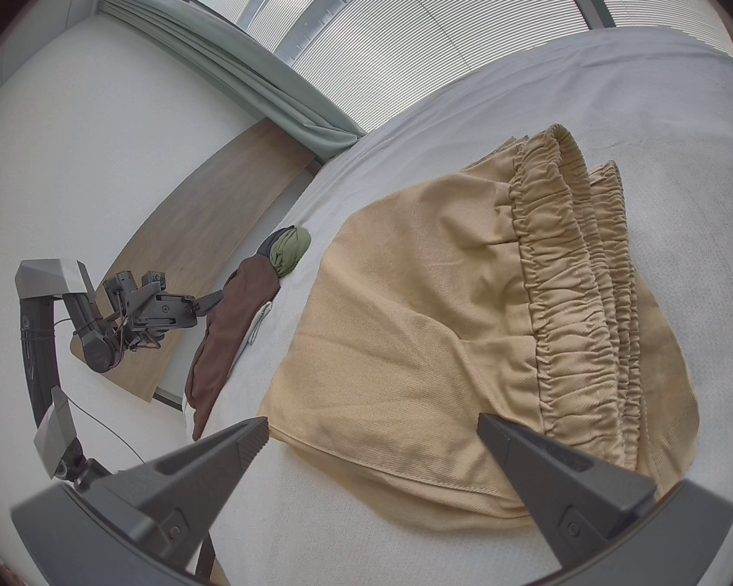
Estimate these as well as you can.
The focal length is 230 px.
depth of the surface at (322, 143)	1.100 m
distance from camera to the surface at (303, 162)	1.208 m
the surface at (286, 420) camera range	0.125 m
